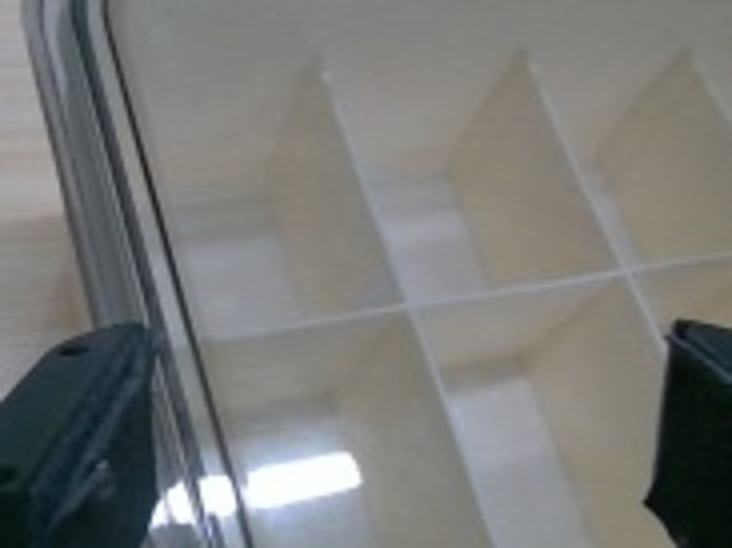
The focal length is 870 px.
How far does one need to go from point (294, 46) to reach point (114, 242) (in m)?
0.084

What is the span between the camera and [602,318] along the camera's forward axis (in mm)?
208

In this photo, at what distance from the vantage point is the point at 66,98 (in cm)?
12.7

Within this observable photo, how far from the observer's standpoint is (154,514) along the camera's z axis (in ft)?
0.305

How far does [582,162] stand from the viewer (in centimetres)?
28.0

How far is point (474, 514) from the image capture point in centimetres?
16.0

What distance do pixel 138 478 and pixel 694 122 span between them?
8.28 inches

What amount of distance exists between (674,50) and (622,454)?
0.115 metres

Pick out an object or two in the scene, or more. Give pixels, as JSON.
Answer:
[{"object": "see-through lid", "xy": [594, 150]}]

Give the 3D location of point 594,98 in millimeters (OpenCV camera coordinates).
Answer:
(65, -50, 254)

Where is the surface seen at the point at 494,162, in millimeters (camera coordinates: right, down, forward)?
(34, -29, 235)

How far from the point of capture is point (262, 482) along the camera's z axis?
0.634ft

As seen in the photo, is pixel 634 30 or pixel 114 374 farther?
pixel 634 30

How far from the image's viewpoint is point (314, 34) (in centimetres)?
18.7

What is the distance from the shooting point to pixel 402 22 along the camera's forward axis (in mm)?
196

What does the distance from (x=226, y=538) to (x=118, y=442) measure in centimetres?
2.0

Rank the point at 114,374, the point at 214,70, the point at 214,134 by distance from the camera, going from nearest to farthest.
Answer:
1. the point at 114,374
2. the point at 214,70
3. the point at 214,134

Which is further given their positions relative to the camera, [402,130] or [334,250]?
[402,130]
